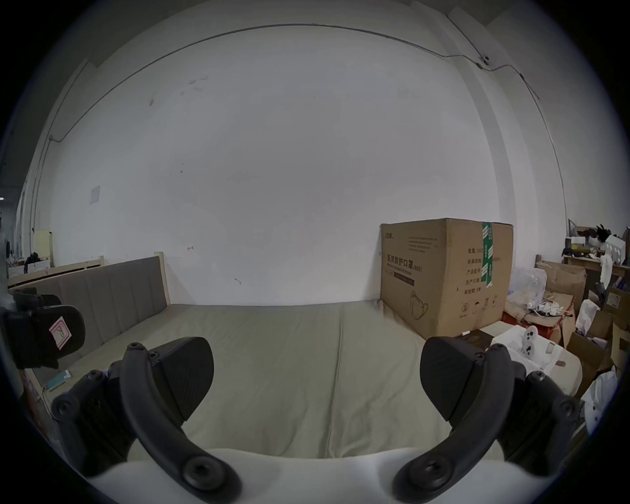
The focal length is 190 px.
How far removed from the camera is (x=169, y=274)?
1061mm

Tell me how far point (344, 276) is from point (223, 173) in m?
1.019

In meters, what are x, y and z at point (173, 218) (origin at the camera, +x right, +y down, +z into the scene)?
(-0.976, -0.231, 1.030)

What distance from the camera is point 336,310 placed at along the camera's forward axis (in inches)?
40.09

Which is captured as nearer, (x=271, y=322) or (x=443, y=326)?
(x=443, y=326)

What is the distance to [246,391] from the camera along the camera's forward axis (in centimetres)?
41.5

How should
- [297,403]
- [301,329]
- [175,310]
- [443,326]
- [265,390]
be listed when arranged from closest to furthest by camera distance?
[297,403] → [265,390] → [443,326] → [301,329] → [175,310]

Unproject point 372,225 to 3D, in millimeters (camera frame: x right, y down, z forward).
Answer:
(367, -172, 1141)

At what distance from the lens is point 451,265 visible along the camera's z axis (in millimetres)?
563

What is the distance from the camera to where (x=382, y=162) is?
3.596 feet

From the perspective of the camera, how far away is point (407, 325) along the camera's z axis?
76.7 centimetres

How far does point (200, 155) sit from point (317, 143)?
2.601ft

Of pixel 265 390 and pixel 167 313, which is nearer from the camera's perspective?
pixel 265 390

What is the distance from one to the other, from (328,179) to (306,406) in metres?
1.112

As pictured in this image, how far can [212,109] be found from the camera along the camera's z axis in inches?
38.04

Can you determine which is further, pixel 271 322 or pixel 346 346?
pixel 271 322

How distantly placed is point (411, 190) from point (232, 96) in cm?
147.6

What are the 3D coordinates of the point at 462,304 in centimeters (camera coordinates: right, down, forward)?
(59.2, 20.7, 57.9)

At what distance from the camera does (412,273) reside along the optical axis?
0.788 meters

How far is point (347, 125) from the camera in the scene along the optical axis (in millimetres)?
1054

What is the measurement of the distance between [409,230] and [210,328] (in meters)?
1.082

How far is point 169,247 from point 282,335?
999 mm

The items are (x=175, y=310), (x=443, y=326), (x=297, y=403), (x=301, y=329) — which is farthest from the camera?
(x=175, y=310)
